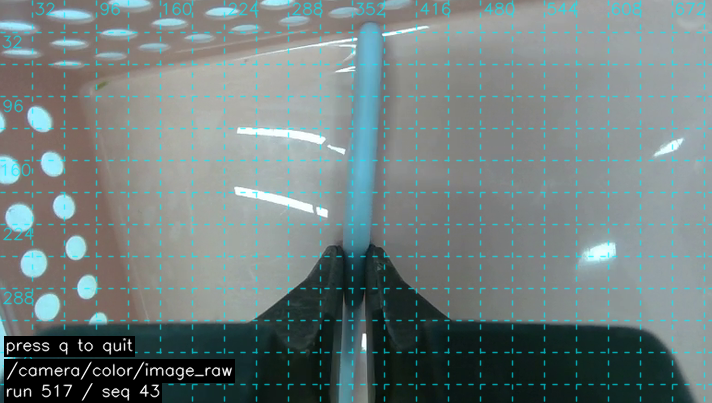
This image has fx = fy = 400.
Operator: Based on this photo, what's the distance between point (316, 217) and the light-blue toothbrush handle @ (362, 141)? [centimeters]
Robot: 3.4 cm.
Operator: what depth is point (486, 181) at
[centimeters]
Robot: 13.7 cm.
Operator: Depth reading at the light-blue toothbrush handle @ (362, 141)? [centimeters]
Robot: 12.9 cm.
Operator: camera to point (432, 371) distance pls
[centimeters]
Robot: 3.4 cm.
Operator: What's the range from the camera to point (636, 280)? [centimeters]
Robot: 13.8 cm.
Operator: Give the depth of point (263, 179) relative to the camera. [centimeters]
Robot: 14.5 cm.
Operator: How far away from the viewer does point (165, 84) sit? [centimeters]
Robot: 14.2 cm.
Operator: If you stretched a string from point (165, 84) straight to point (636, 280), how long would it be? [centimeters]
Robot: 18.1 cm.
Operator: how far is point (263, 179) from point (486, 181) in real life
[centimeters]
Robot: 7.8 cm.
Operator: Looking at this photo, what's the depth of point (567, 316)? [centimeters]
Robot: 14.3 cm.
